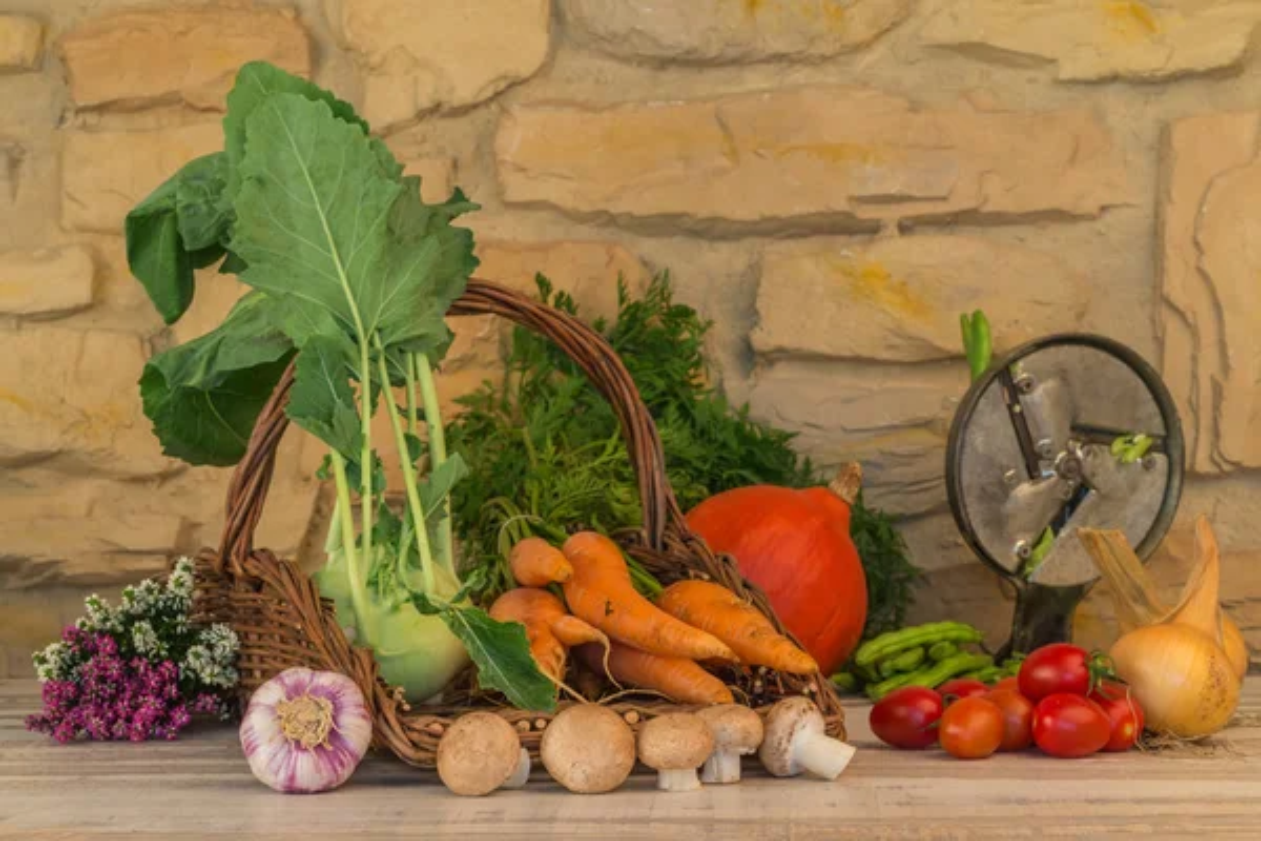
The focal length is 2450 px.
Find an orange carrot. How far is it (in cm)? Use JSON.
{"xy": [627, 606], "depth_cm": 127.1}
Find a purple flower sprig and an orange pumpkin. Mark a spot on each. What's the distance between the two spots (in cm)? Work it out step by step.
Purple flower sprig: at (135, 667), depth ≈ 133.6 cm
Orange pumpkin: at (795, 560), depth ≈ 144.9 cm
Gap in the image plane ≈ 37.1 cm
Depth gap = 144.9 - 133.6 = 11.3 cm
Distance = √(gap in the image plane² + depth gap²) = √(37.1² + 11.3²) = 38.8 cm
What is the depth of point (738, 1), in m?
1.599
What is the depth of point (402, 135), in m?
1.609
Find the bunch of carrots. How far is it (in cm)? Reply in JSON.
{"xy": [637, 621], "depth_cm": 126.4}
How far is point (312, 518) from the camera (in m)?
1.605
